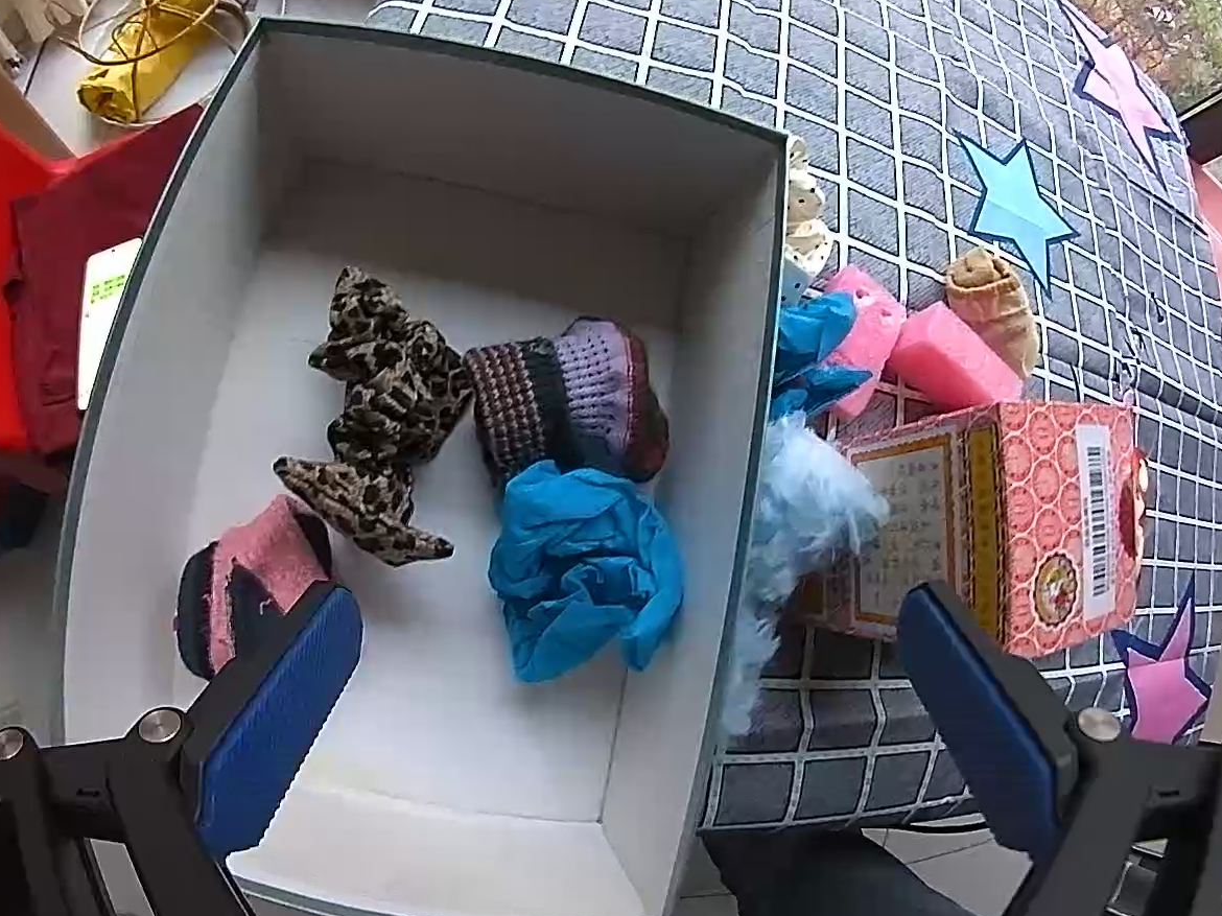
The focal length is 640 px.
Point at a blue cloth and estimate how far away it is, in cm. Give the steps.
Pixel: (583, 566)
Opposite edges: (490, 577), (678, 554)
Size in the image = √((678 − 490)² + (577 − 554)²) = 189 px
True size ≈ 6.7 cm
Depth = focal length × true size / size in the image = 640 × 6.7 / 189 = 22.7 cm
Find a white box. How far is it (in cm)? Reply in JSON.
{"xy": [519, 198], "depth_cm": 28.2}
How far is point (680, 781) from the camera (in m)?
0.18
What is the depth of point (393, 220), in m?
0.27
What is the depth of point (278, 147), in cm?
22.8
